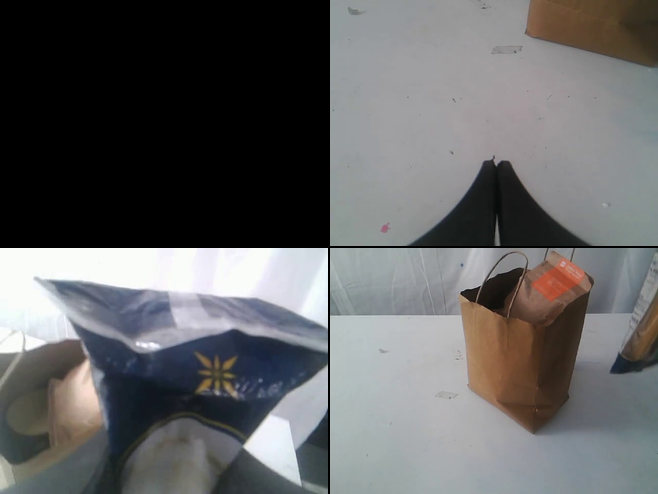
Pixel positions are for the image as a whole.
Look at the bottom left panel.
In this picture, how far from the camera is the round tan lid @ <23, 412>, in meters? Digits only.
0.381

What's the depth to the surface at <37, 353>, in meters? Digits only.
0.396

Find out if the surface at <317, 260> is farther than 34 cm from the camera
Yes.

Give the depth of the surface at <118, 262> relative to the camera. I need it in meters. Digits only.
0.686

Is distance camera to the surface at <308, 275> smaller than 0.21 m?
No.

